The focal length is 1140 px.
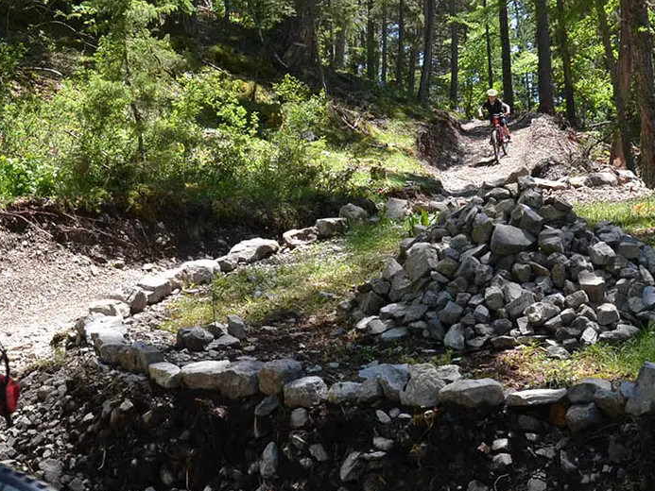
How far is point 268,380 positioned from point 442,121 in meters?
26.3

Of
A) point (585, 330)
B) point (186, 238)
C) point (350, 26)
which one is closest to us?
point (585, 330)

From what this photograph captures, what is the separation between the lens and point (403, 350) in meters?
7.15

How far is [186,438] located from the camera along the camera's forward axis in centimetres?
643

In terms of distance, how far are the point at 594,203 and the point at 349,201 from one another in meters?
4.41

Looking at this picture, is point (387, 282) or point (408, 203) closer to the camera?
point (387, 282)

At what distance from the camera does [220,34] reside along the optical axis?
27.3 m

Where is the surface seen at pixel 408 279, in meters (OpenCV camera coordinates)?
(0.53, 0.23, 7.77)

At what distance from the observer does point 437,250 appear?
7.83 meters

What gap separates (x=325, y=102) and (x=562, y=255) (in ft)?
40.3

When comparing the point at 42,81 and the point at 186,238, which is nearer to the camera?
the point at 186,238

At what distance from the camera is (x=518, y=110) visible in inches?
2168

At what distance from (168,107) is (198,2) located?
16585mm

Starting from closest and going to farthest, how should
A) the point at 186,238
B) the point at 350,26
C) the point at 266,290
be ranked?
the point at 266,290, the point at 186,238, the point at 350,26

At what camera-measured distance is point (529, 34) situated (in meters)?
69.1

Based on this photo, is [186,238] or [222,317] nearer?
[222,317]

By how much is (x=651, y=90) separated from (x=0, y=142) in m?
9.47

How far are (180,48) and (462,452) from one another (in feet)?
66.8

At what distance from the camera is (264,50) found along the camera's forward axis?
1087 inches

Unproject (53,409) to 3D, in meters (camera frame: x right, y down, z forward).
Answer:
(-1.75, 1.05, 7.15)

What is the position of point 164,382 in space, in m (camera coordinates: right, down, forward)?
(-0.96, 0.80, 6.62)

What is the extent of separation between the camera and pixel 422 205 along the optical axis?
46.7 feet

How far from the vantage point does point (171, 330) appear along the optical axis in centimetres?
792
